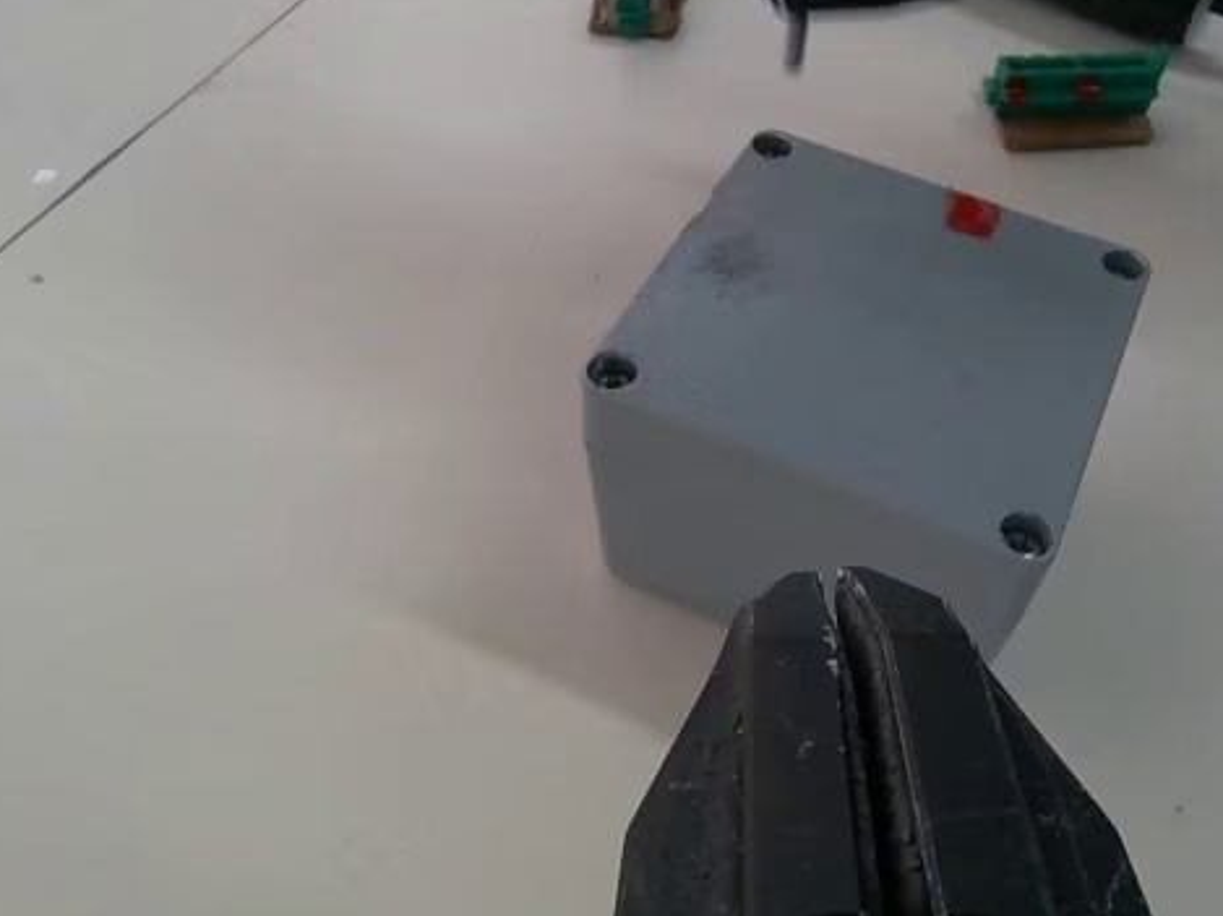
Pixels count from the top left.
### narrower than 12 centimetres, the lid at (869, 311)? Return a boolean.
True

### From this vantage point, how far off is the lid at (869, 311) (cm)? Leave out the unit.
16.6

